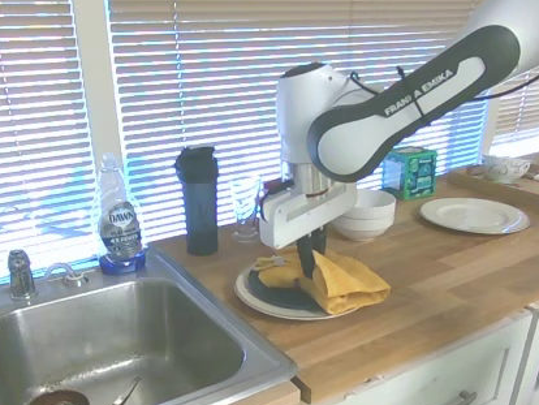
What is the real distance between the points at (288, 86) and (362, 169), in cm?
17.3
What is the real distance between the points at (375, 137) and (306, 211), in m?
0.216
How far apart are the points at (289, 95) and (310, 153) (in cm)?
10.4
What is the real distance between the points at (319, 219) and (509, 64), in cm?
36.0
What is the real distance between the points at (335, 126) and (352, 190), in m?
0.256
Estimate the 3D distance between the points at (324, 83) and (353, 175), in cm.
15.1
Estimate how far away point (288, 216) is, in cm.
80.7
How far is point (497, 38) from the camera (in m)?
0.549
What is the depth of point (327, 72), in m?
0.719
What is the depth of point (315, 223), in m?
0.850
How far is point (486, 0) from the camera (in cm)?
58.5
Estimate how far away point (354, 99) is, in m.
0.680
